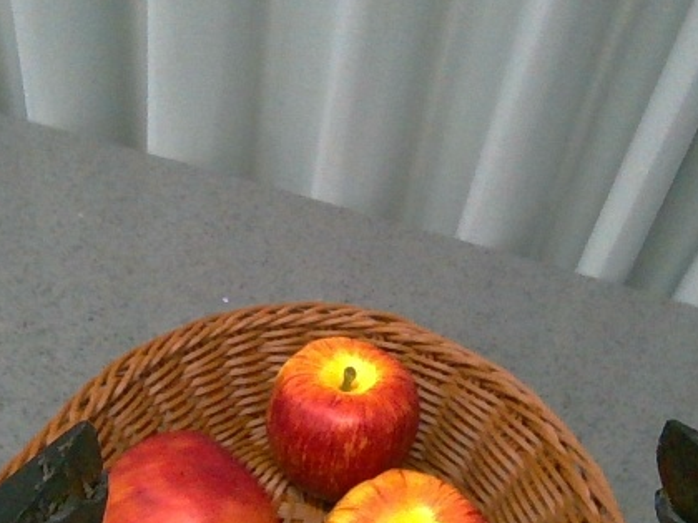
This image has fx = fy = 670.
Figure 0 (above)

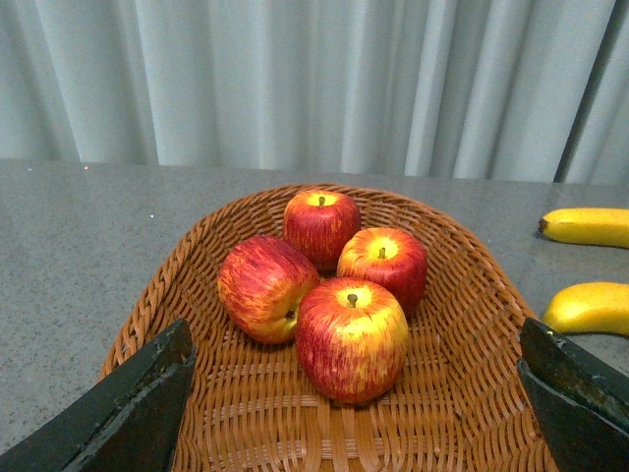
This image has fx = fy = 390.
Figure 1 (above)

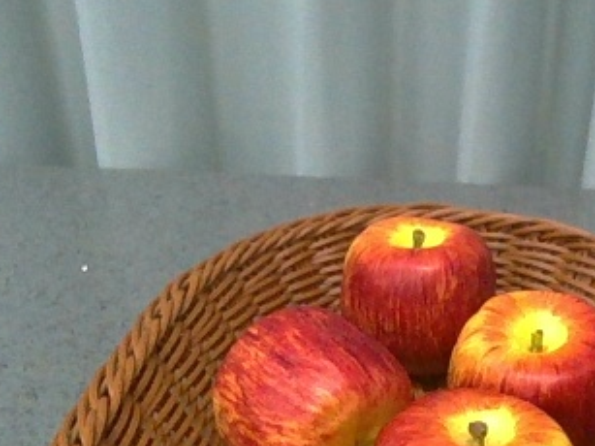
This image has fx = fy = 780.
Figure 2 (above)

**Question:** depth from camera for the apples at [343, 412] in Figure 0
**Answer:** Roughly 282 mm from the viewpoint.

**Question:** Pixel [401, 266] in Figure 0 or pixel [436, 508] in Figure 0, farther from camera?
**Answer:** Looks like pixel [401, 266] in Figure 0.

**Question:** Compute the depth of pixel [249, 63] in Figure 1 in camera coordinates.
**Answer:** 572 mm from the camera.

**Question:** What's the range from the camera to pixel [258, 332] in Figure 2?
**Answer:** Looks like 288 mm.

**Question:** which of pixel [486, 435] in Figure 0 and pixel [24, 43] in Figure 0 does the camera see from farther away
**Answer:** Pixel [24, 43] in Figure 0 is the farther one.

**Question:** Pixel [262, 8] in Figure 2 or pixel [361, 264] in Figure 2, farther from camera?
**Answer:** Pixel [262, 8] in Figure 2, it's more distant.

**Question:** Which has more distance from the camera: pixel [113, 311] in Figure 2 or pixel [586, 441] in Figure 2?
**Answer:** Probably pixel [113, 311] in Figure 2.

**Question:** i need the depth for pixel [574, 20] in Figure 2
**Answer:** Pixel [574, 20] in Figure 2 sits about 605 mm away.

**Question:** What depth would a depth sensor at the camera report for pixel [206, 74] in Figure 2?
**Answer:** Approximately 675 mm.

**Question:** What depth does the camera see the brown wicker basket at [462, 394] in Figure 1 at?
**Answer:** Estimated at 251 mm.

